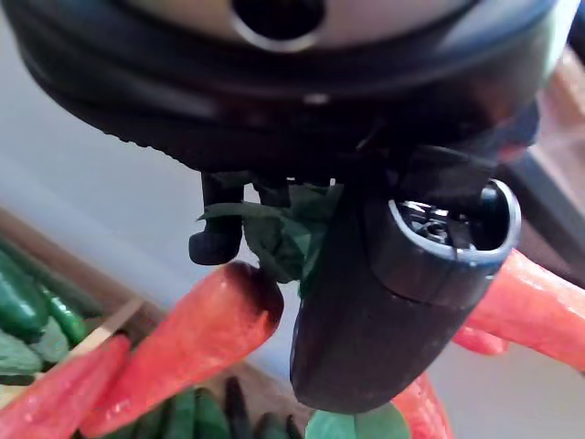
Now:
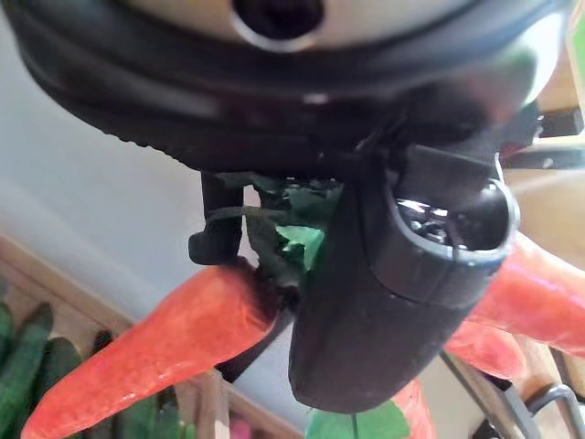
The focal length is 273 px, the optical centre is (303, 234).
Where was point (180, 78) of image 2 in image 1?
on the gripper
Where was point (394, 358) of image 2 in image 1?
on the gripper
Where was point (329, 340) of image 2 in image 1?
on the gripper
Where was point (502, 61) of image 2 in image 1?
moved
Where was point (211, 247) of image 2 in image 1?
on the gripper
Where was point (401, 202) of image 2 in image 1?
moved
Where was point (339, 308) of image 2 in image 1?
on the gripper
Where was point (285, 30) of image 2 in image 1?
on the gripper
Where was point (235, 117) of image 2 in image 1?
on the gripper
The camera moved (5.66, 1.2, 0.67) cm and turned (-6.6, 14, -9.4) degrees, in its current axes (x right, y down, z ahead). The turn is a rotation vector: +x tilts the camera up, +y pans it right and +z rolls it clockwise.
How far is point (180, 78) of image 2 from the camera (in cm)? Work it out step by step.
Match in image 1: it moves with the camera, so can't triangulate
Estimated depth ≈ 4.3 cm
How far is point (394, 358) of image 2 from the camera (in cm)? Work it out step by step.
Match in image 1: it moves with the camera, so can't triangulate
Estimated depth ≈ 6.4 cm
